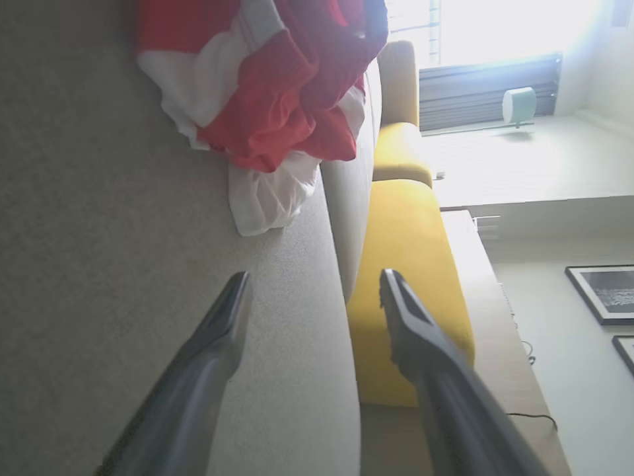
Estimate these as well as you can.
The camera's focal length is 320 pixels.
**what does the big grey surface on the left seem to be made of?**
it looks like it's covered in a woven fabric, like sofa upholstery.

**Please estimate how far the spot near (x=268, y=98) lies from the spot at pixel (x=566, y=366). (in m) Just the number.**
1.65

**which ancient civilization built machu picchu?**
the inca

**how far away is the spot near (x=268, y=98) from the camera in this shot
(in m) Just the number.**
0.14

**the depth at the spot at pixel (x=512, y=297) (m)? Just the number.**
1.65

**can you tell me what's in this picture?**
a sideways view of a room from a gripper, with its two dark fingers in front of a grey padded surface, a bunched-up red and white cloth, yellow upholstered seating, a bright window and framed pictures on a pale wall.

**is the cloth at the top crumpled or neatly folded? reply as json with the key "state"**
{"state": "crumpled"}

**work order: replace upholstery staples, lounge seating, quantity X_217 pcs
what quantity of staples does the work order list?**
X_217 pcs

**If I'm looking through this camera, how far away is the spot at pixel (x=487, y=93) (m)? Just the number.**
3.46

